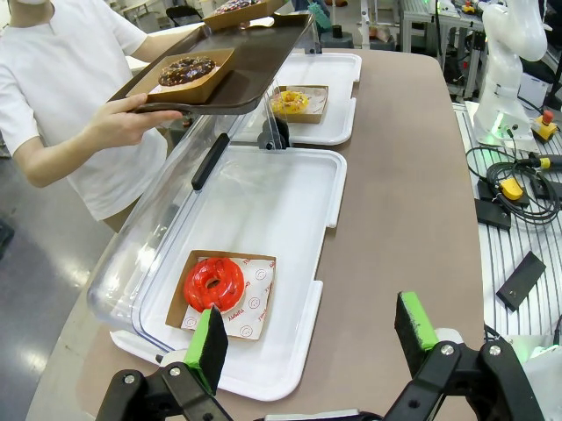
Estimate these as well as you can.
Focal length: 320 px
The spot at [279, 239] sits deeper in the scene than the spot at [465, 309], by 12.2 cm.
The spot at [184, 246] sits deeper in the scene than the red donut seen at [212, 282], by 8.1 cm.
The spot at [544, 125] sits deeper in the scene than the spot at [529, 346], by 31.5 cm.
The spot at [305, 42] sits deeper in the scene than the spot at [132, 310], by 60.8 cm.
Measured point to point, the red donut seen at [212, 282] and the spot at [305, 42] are 78.8 cm apart.
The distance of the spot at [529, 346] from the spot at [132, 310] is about 66.1 cm.
